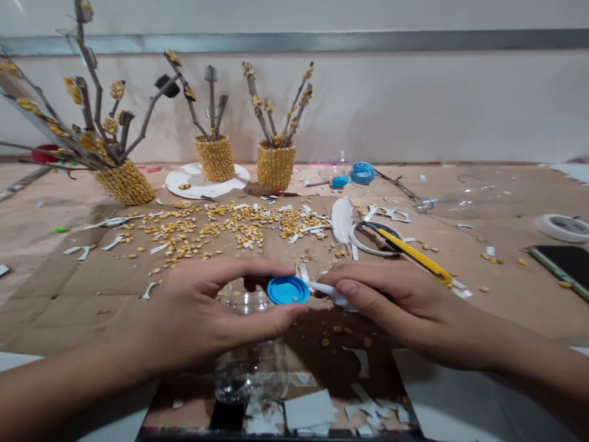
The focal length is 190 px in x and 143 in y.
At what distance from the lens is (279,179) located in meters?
0.41

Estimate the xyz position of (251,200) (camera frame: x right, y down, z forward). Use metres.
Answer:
(-0.093, -0.058, 0.398)

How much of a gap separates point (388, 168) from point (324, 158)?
179 millimetres

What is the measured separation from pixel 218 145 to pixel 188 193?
15.0cm

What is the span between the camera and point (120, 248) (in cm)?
27.6

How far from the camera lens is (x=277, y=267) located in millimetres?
150

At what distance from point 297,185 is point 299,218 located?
0.14 metres

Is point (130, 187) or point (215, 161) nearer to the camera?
point (130, 187)

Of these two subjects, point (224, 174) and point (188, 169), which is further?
point (188, 169)

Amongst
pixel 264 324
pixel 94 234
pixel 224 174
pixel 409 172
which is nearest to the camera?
pixel 264 324

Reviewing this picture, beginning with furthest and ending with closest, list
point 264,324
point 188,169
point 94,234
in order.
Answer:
point 188,169 → point 94,234 → point 264,324

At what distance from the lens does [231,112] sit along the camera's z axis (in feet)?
1.44

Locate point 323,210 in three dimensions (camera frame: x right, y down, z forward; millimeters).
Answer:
(54, -27, 401)

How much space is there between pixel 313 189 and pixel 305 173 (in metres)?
0.09

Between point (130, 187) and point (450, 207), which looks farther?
point (450, 207)

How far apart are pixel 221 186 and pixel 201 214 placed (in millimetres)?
120

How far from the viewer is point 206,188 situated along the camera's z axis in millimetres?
423

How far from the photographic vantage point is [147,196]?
36.2cm

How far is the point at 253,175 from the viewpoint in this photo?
48.6 centimetres

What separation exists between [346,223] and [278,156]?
0.678 ft

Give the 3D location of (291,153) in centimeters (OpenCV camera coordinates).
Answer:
(-0.9, -16.8, 36.5)

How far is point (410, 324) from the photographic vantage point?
0.457 ft

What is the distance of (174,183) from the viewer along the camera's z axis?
0.42m
